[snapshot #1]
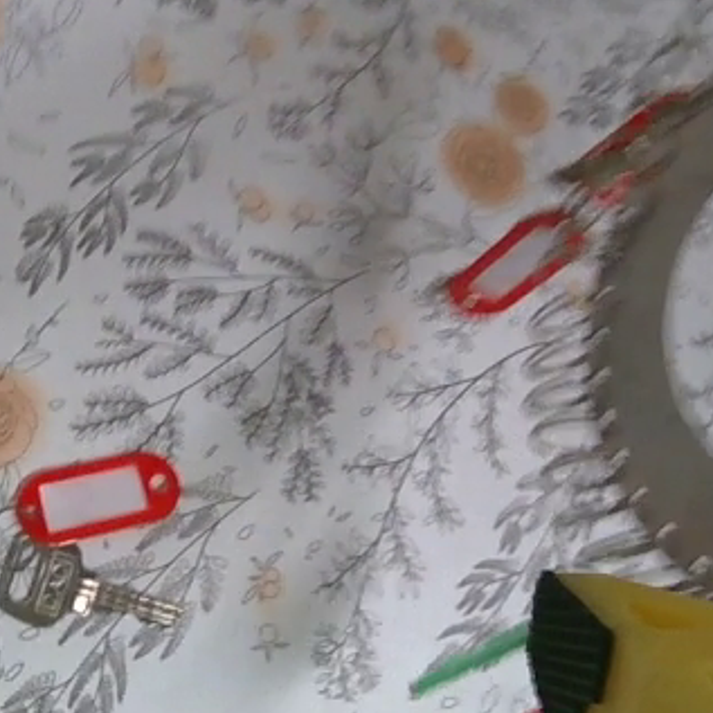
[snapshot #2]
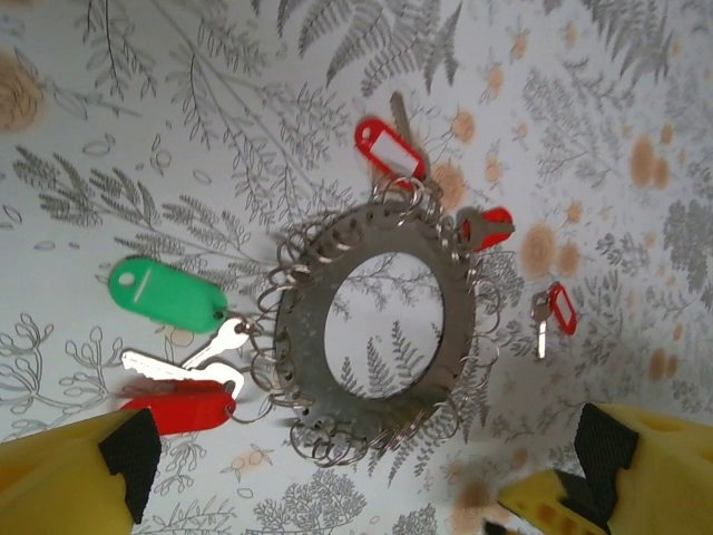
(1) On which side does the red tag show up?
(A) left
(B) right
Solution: (A)
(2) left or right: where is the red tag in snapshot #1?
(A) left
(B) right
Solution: (A)
